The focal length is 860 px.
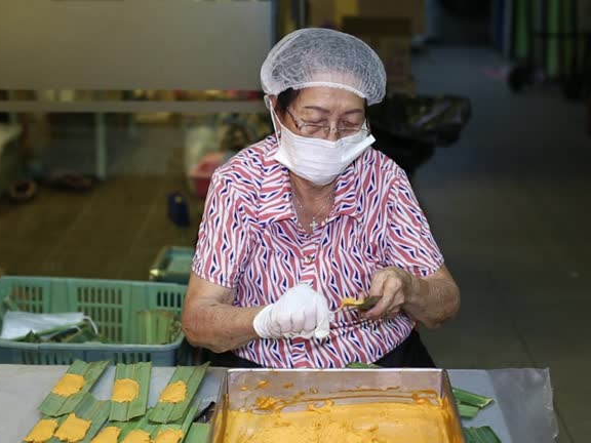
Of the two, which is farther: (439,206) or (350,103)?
(439,206)

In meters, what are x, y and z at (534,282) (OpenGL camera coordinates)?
(1.31, -0.33, -4.68)

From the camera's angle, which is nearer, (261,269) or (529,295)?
(261,269)

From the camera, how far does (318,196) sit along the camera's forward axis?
2.25 meters

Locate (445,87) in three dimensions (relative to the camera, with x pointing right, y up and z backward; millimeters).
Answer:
(1889, 1683, -10778)

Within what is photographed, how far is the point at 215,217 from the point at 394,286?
1.63ft

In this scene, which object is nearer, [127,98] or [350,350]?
[350,350]

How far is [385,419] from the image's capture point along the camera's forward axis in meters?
1.72

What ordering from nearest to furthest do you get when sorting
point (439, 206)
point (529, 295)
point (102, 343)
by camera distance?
point (102, 343) < point (529, 295) < point (439, 206)

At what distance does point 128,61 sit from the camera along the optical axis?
2.92 metres

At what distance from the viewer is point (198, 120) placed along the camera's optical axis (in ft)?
19.3

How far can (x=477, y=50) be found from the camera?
1464 centimetres

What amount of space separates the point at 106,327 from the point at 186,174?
11.0 feet

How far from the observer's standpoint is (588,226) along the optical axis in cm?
560

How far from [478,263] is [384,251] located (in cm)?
283

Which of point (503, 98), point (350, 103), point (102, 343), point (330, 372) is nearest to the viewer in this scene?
point (330, 372)

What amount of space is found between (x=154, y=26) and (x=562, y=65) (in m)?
9.23

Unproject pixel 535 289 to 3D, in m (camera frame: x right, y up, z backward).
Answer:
(1.29, -0.37, -4.59)

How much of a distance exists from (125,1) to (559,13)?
9419 mm

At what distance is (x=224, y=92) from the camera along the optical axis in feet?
10.5

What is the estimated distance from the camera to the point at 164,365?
2381mm

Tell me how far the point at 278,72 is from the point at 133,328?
117 centimetres

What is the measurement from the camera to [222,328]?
2.03 m
